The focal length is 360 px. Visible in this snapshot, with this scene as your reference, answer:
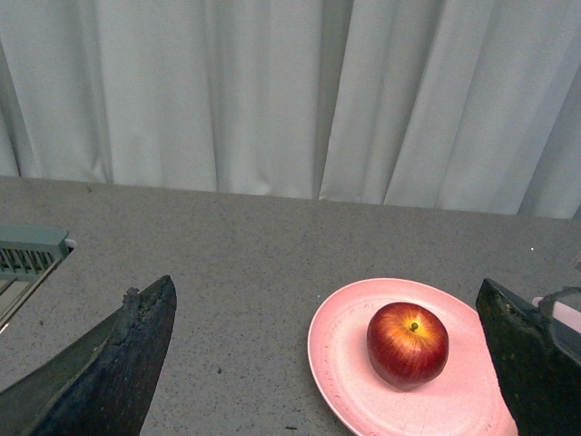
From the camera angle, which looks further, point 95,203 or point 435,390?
point 95,203

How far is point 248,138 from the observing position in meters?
0.659

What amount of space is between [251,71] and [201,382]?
47.0cm

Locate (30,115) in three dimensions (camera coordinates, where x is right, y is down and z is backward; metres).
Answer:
(-0.465, -0.193, -0.643)

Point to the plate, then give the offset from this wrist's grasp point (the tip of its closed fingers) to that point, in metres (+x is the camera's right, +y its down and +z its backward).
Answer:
[345, 362], offset (0.051, 0.136, -0.299)

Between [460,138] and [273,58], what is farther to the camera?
[460,138]

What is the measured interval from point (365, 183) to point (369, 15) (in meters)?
0.284

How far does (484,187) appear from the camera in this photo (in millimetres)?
686

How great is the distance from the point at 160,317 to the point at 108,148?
27.62 inches

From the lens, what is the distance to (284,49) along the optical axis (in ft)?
1.865

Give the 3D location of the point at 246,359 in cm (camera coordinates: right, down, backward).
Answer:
(-4.8, 15.1, -40.3)

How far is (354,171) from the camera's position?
0.679m

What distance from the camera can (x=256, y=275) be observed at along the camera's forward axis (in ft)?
1.714

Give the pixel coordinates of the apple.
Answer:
[408,343]

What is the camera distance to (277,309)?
1.542 feet

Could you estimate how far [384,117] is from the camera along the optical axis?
2.047 ft

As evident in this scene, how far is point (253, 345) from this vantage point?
1.374 feet

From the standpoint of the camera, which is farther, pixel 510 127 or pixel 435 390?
pixel 510 127

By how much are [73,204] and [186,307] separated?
346mm
